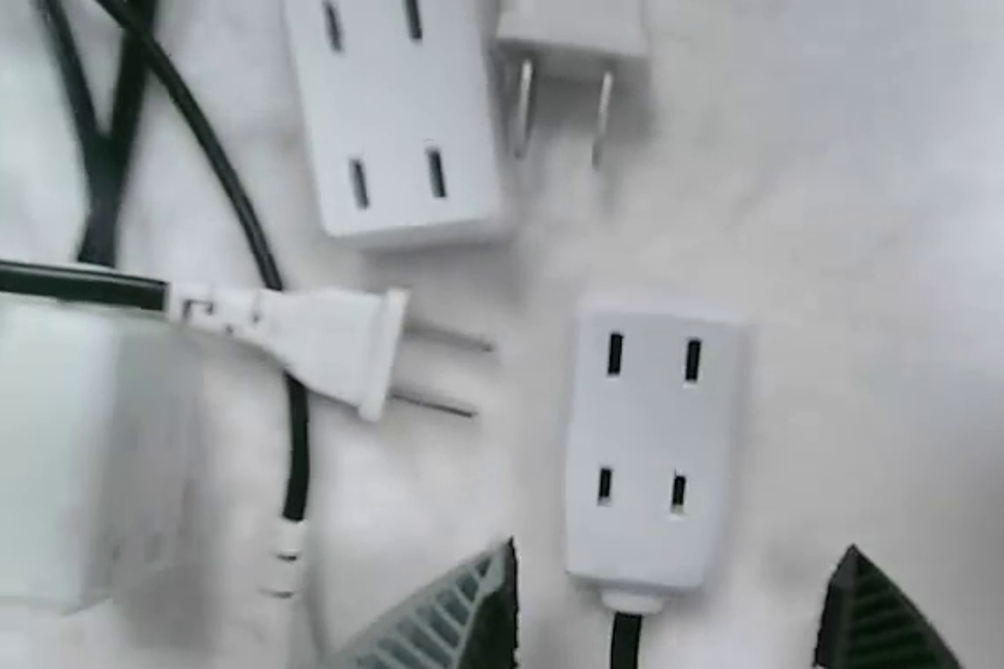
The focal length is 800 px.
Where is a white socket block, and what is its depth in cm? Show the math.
Pixel: (647, 442)
Edges: (640, 589), (665, 310)
Span in the image = sqrt((665 - 640)^2 + (589 - 310)^2) = 280 px
Real span ≈ 4.9 cm
Depth = focal length * real span / span in the image = 800 * 4.9 / 280 = 14.0 cm
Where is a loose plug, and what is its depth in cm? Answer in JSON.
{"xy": [326, 340], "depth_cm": 12.9}
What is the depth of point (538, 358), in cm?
13.6
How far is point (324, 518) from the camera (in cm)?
14.7
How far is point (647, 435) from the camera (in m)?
0.134
